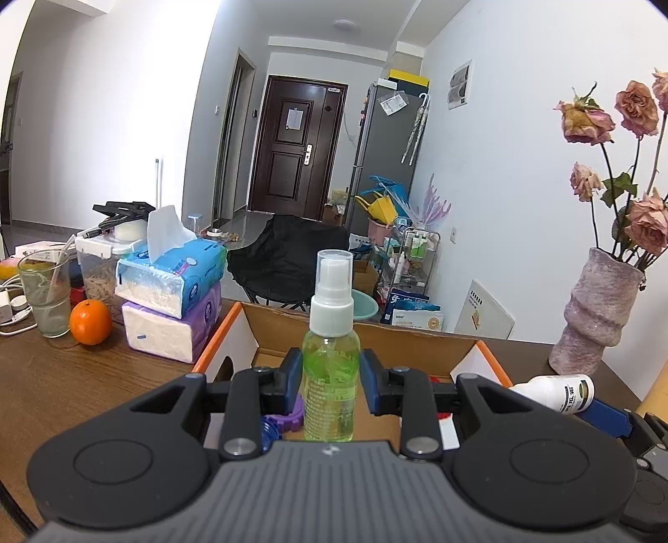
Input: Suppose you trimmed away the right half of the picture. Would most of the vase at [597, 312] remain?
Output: No.
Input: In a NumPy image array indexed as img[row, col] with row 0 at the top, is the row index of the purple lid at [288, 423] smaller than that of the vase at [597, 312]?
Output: No.
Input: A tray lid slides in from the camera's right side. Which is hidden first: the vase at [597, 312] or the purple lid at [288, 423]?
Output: The vase.
